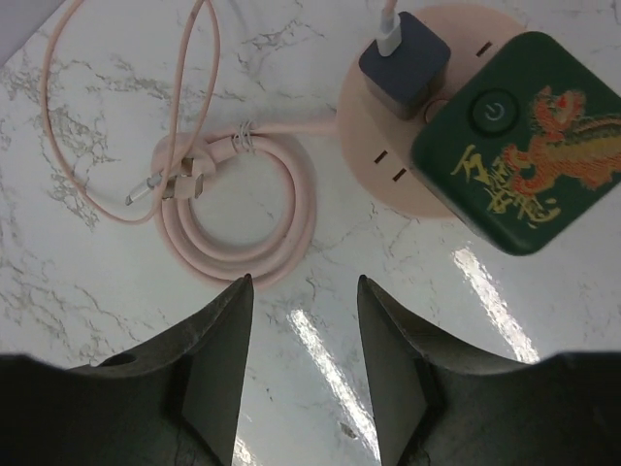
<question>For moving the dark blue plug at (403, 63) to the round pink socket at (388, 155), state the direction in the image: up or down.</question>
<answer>down</answer>
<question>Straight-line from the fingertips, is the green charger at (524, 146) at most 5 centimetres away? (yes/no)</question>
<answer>no</answer>
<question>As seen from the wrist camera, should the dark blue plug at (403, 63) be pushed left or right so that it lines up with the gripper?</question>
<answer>left</answer>
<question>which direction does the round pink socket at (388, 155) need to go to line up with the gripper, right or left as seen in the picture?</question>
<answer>left</answer>
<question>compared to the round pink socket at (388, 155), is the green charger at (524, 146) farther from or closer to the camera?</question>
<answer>closer</answer>
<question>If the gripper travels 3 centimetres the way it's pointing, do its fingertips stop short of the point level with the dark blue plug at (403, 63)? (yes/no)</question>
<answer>yes</answer>
